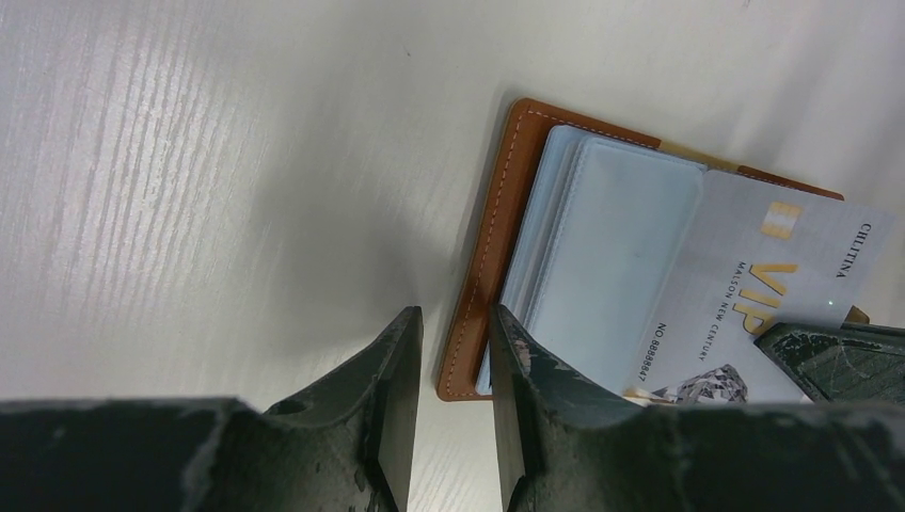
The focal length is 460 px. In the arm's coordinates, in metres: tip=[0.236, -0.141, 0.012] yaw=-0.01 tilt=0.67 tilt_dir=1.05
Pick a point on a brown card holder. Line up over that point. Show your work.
Brown card holder: at (536, 116)
Going straight down, the gripper lands at: (448, 309)
Offset right in the picture ≈ 0.028 m
Offset up in the picture ≈ 0.061 m
Picture right, in the arm's axes = (cos(yaw), sin(yaw)) = (cos(-0.01), sin(-0.01)) = (1.000, -0.010)
Picture up, in the arm's axes = (-sin(yaw), cos(yaw)) = (0.010, 1.000)
Move = offset right × picture right + offset up × picture up = 0.028 × (1.000, -0.010) + 0.061 × (0.010, 1.000) = (0.029, 0.061) m
Goal = tip + move = (0.236, -0.141) + (0.029, 0.061) = (0.265, -0.080) m
Distance to move = √(0.029² + 0.061²) = 0.068 m
Lined up before moving (within 0.02 m)? 0.068 ≥ 0.02, so no
